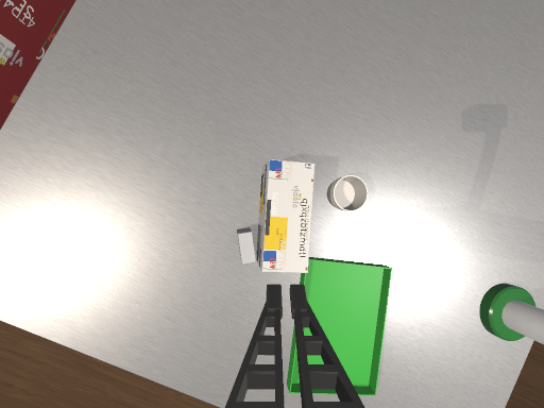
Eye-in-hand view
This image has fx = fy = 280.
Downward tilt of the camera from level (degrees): 82
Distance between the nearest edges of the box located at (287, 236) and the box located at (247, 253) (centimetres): 0.5
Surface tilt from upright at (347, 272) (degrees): 90
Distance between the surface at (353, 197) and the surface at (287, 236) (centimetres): 14.6
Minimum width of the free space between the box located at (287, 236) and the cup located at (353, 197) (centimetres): 4.0
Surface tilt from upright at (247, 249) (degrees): 90
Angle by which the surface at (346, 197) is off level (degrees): 1
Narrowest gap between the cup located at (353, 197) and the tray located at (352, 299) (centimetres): 7.5
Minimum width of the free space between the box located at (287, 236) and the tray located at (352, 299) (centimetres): 1.3
